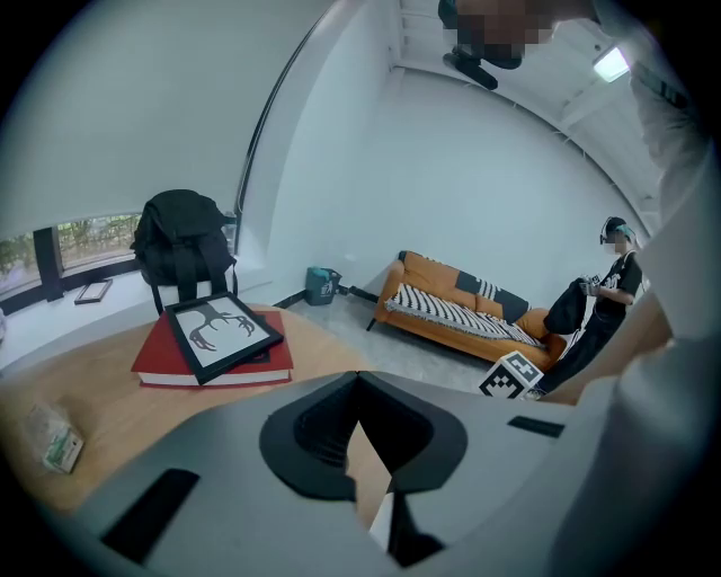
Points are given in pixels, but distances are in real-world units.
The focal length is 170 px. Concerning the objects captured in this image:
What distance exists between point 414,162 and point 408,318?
1427 millimetres

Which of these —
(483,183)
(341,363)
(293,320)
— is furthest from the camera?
(483,183)

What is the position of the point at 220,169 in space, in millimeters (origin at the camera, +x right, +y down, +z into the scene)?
(-633, -567, 568)

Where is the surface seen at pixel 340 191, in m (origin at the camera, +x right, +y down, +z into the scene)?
(-0.123, -0.845, 1.319)

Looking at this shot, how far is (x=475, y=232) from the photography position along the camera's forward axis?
1364 millimetres

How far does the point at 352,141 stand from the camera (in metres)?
1.11

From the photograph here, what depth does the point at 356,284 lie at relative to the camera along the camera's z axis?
1827 millimetres

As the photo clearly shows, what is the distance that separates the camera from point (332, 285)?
1.42m

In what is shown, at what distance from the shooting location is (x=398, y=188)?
144.6 cm

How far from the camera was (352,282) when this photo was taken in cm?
181.7

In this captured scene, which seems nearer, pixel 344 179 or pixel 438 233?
pixel 344 179

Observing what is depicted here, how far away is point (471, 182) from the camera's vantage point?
1.24m

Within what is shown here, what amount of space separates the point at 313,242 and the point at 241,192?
0.62 meters

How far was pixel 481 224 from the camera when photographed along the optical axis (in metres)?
1.33

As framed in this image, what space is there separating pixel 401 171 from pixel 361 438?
1843mm

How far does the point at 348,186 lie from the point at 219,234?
1.21m

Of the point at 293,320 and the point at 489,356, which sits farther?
the point at 489,356
